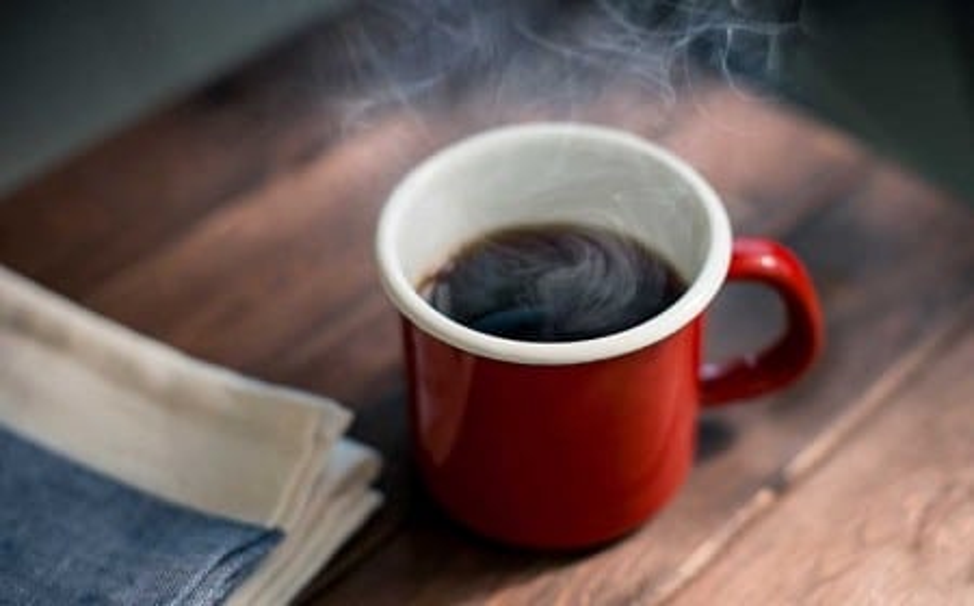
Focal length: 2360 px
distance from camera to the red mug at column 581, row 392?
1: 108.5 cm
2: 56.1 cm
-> 2
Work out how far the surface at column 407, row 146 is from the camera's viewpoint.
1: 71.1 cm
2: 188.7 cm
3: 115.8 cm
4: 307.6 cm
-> 1
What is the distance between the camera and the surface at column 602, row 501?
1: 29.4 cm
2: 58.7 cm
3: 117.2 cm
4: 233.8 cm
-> 2
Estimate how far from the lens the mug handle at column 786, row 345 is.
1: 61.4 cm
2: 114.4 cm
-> 1
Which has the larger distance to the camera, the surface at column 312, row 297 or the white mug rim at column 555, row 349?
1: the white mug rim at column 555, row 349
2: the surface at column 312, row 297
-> 2
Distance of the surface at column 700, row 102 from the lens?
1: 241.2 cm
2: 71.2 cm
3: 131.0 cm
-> 2
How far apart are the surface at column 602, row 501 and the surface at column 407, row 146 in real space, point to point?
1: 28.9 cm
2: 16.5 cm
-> 2
